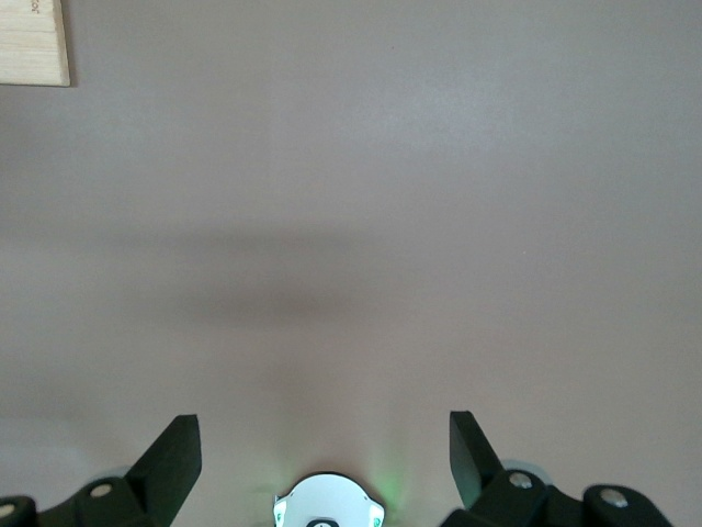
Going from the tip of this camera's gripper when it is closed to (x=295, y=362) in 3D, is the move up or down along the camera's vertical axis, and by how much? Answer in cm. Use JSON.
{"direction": "down", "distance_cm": 9.4}

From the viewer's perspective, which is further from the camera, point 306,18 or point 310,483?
point 310,483

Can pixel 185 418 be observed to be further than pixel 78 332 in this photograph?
No

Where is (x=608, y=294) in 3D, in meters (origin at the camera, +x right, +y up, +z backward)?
(0.374, -0.043, -0.619)

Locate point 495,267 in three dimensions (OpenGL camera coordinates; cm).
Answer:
(20.6, -0.3, -61.8)

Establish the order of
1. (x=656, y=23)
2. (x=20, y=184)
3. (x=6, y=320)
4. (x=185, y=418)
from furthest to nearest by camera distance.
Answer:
1. (x=6, y=320)
2. (x=20, y=184)
3. (x=656, y=23)
4. (x=185, y=418)

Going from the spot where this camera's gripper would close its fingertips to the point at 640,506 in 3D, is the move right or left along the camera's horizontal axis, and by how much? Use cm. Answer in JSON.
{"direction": "right", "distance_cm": 7.3}

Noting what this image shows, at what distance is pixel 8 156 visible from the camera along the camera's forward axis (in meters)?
0.611

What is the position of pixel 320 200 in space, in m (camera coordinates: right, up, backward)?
(-0.047, 0.092, -0.607)

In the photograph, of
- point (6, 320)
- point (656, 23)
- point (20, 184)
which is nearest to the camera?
point (656, 23)

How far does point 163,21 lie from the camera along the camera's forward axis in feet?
1.836

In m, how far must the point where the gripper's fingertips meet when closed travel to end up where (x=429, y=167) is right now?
0.482

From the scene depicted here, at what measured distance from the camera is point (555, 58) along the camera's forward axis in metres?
0.548

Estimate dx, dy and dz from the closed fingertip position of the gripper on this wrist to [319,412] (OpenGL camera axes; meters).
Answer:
(-0.045, -0.179, -0.525)

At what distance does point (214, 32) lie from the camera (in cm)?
56.0

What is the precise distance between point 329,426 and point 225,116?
501mm

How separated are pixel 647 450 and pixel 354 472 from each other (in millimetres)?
475

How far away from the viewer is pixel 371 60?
55.9cm

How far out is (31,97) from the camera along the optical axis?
0.590m

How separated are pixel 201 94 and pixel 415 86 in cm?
29.2

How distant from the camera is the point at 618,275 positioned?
61.1 cm

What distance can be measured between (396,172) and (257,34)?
260 mm

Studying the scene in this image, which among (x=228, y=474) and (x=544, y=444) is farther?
(x=228, y=474)

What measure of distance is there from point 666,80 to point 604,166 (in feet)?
0.412

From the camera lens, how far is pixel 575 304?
625 mm

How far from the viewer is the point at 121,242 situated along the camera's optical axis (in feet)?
2.084

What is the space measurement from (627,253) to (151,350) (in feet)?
2.417
